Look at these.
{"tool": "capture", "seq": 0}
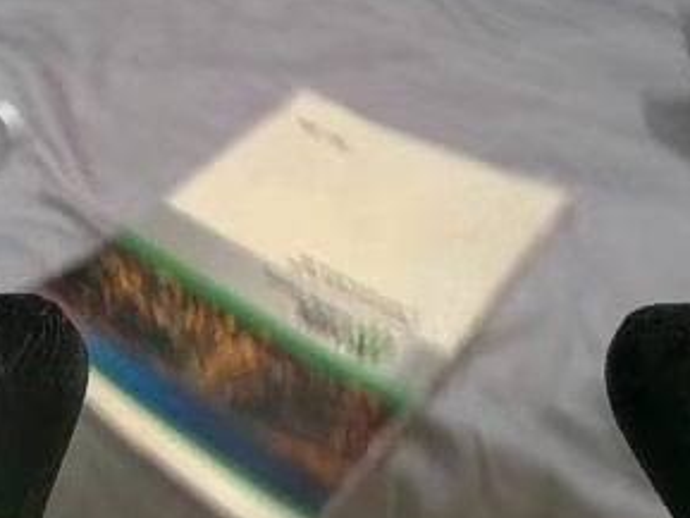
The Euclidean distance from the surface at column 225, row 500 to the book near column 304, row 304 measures 0.129 meters.
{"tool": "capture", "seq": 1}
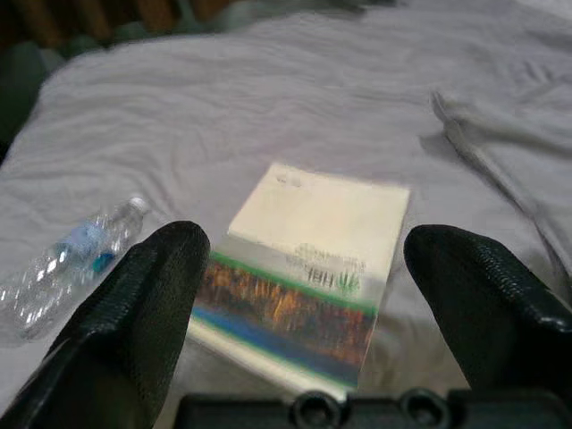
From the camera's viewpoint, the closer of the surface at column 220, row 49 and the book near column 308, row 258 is the book near column 308, row 258.
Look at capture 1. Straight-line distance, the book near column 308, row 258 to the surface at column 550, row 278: 0.292 meters.
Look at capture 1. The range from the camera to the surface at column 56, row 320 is 0.390 meters.
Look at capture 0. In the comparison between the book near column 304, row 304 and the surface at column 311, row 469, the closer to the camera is the surface at column 311, row 469.
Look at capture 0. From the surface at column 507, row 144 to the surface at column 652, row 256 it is 0.134 meters.
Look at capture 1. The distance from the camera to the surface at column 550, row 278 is 0.435 meters.
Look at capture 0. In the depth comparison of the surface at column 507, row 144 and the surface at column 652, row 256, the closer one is the surface at column 652, row 256.
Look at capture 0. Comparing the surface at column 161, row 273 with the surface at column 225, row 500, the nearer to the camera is the surface at column 225, row 500.
